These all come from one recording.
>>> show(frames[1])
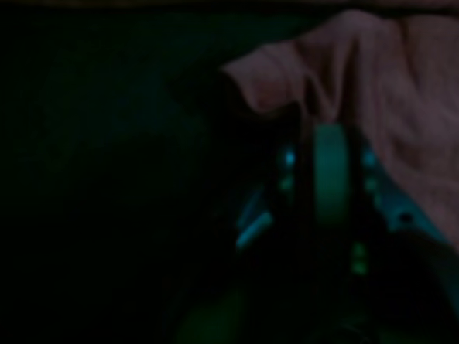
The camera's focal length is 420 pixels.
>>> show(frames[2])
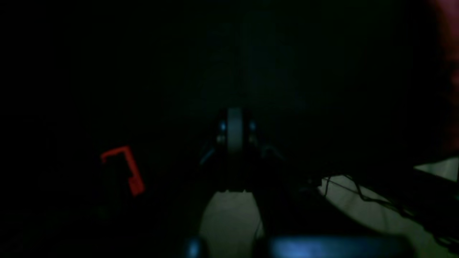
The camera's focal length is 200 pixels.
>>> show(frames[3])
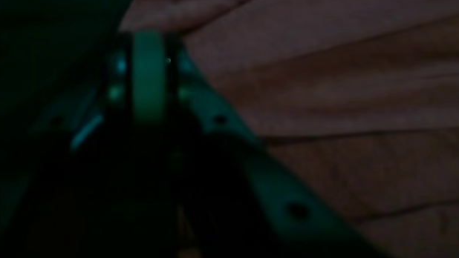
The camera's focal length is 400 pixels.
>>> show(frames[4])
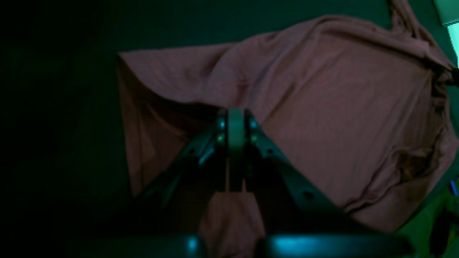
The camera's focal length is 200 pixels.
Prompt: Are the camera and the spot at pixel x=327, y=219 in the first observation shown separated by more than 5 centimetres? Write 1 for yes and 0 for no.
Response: 1

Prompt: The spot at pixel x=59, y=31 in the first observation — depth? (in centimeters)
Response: Approx. 11.9 centimetres

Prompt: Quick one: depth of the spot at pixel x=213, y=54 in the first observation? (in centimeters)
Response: Approx. 12.2 centimetres

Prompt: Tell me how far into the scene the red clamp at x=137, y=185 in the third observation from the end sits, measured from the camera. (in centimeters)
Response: Approx. 21.0 centimetres

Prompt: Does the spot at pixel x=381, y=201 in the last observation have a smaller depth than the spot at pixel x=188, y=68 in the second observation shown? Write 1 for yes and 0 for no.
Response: 0

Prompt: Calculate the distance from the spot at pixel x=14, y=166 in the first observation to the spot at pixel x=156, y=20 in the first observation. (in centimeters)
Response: Approx. 5.3 centimetres

